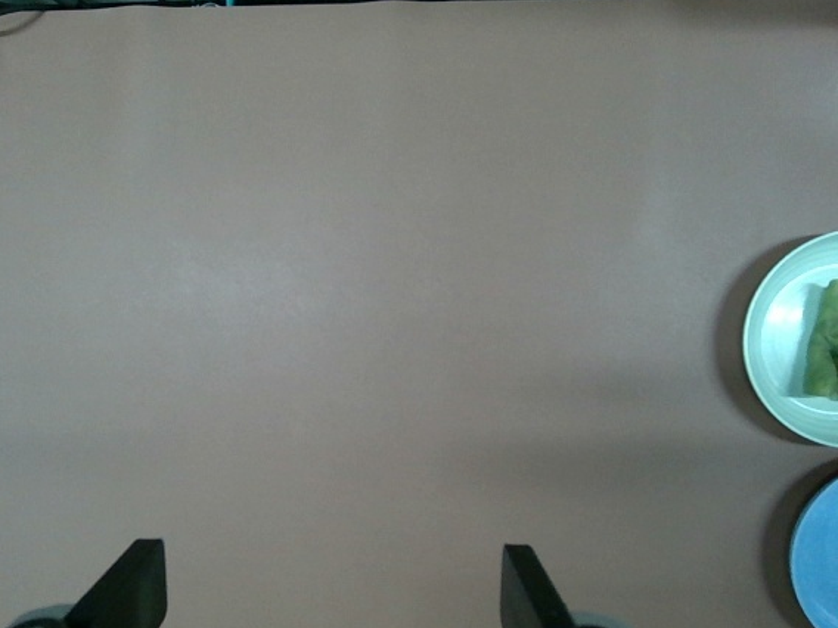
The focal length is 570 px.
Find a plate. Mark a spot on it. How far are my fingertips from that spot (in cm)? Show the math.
Where the fingertips would meet: pixel (334, 571), depth ≈ 16.4 cm
Plate: pixel (784, 308), depth ≈ 53.0 cm
Forward = object depth - fingertip depth = 53.0 - 16.4 = 36.6 cm
Right of the fingertips ≈ 39.8 cm
Down from the fingertips ≈ -10.6 cm
Straight-line distance = √(forward² + right² + down²) = √(36.6² + 39.8² + (-10.6)²) = 55.1 cm
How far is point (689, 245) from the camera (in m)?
0.541
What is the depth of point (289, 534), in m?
0.583
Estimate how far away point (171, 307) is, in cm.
58.3
